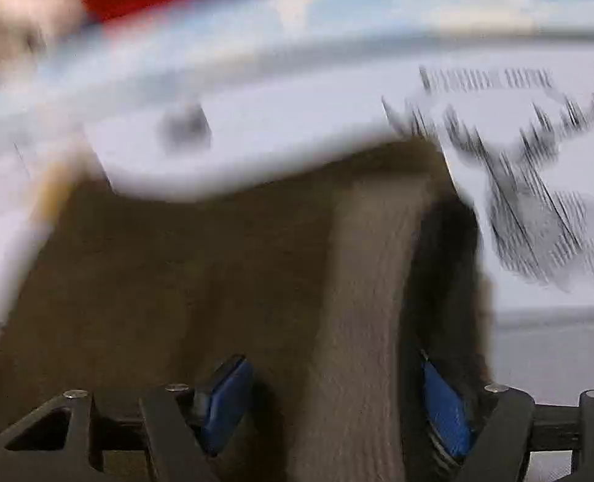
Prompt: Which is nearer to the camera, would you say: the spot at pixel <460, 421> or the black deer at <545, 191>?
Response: The spot at pixel <460, 421>, it seems.

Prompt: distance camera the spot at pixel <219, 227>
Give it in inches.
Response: The camera is 9.6 inches from the spot at pixel <219, 227>.

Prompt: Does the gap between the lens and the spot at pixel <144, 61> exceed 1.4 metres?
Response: no

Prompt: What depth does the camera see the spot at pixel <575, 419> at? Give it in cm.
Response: Close to 7.3 centimetres.

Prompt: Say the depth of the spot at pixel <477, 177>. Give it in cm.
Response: Looks like 29.6 centimetres.

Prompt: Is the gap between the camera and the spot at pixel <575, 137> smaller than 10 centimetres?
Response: no

